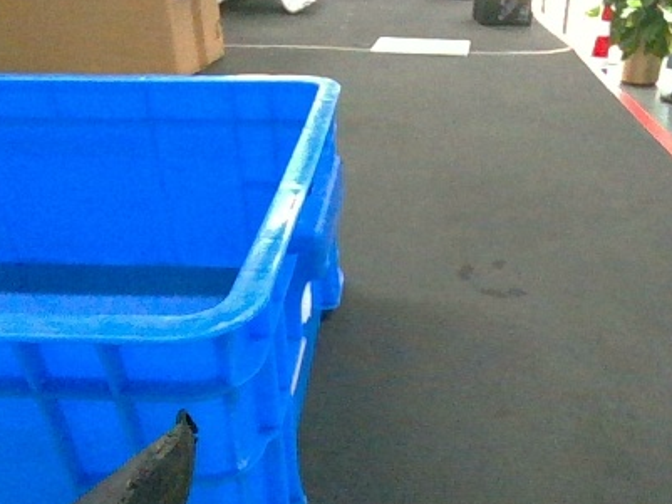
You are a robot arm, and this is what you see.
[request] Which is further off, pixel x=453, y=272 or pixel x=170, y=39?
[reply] pixel x=170, y=39
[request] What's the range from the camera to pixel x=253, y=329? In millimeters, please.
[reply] approx. 253 millimetres
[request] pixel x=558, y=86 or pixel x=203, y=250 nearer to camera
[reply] pixel x=203, y=250
